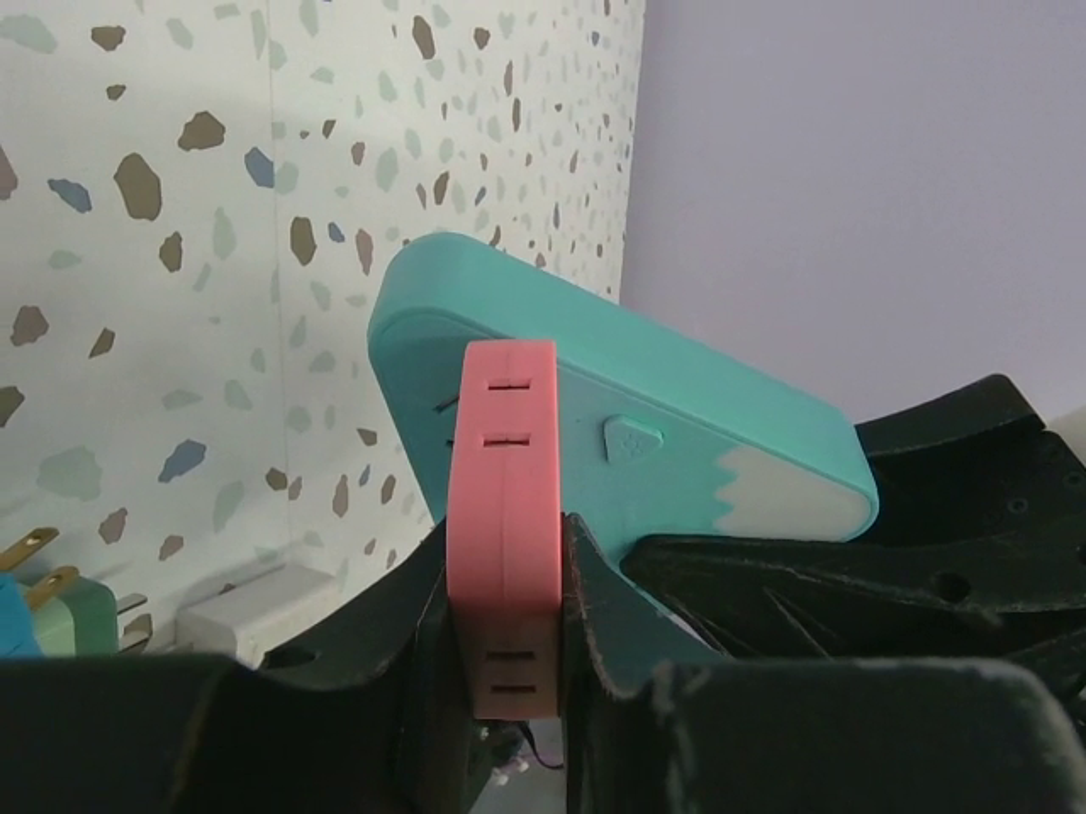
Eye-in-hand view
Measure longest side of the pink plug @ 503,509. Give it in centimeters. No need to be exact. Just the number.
7

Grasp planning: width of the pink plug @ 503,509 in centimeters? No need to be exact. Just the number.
2

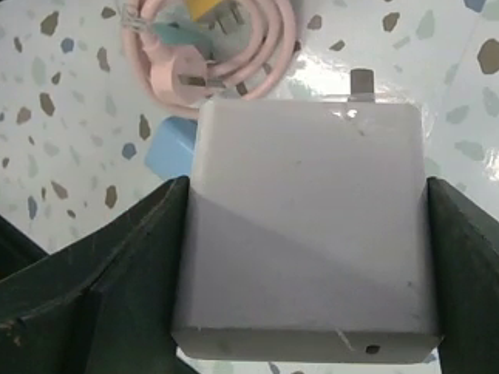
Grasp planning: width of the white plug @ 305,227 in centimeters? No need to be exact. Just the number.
5

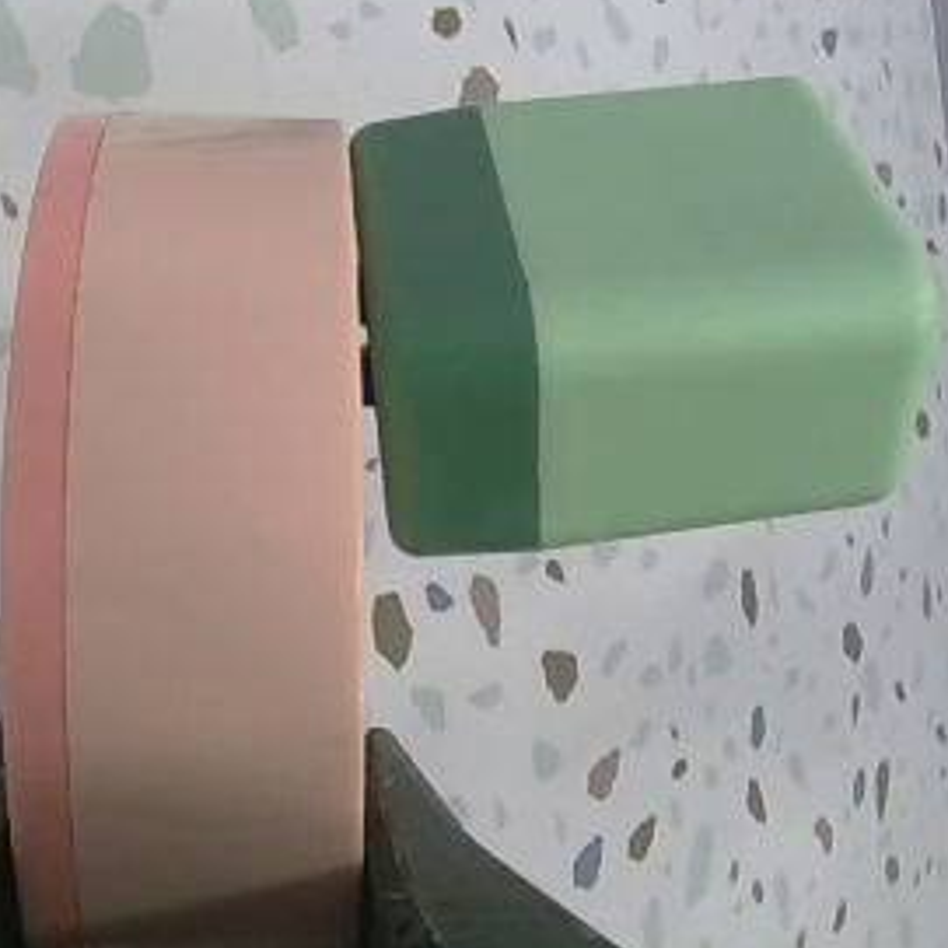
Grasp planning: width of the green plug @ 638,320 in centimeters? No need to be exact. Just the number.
4

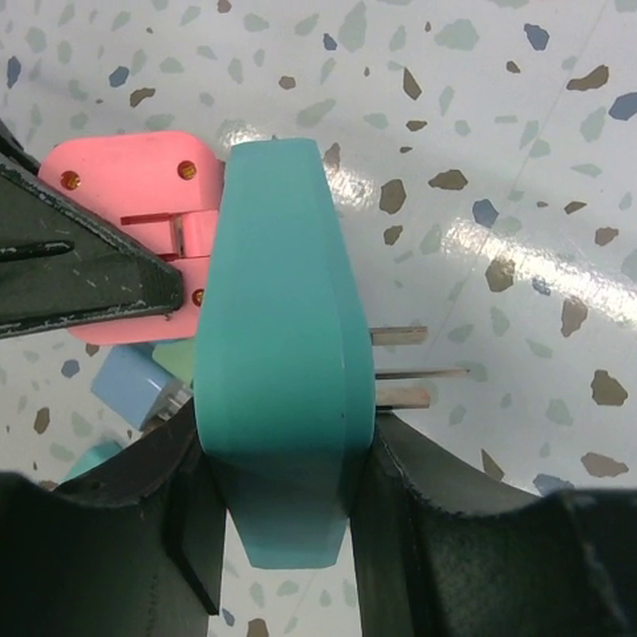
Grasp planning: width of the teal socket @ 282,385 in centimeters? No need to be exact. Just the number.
3

